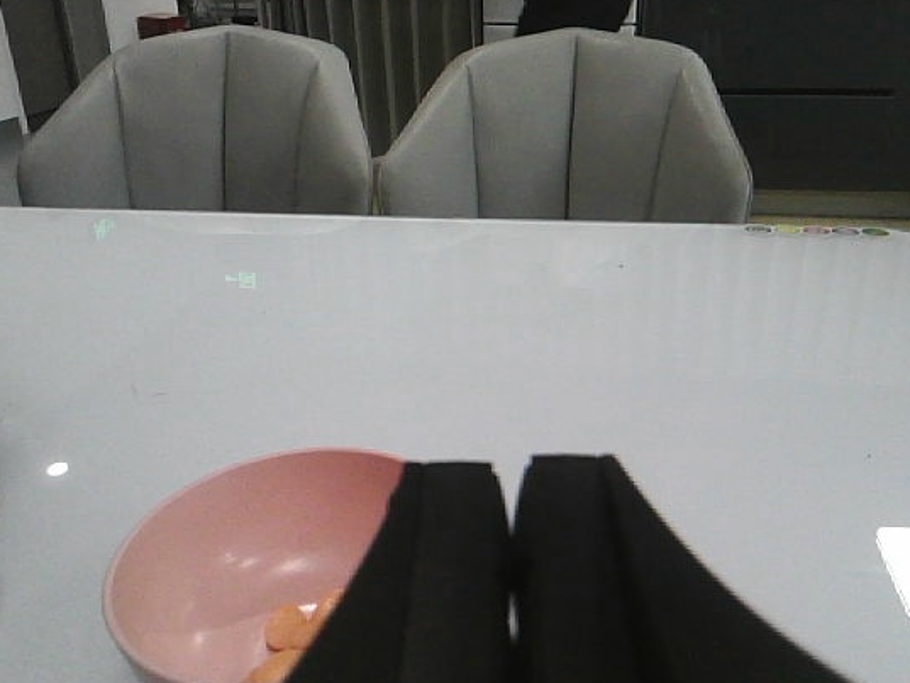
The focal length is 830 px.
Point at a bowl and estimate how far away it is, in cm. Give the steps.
Location: (277, 529)
Edges: (164, 504), (310, 603)
Size in pixels = √((310 − 164)² + (603 − 504)²) = 176 px
Actual size ≈ 7.6 cm
Distance from the camera = focal length × actual size / size in pixels = 830 × 7.6 / 176 = 35.8 cm
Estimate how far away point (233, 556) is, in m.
0.364
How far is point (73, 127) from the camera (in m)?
1.146
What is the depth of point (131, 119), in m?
1.187
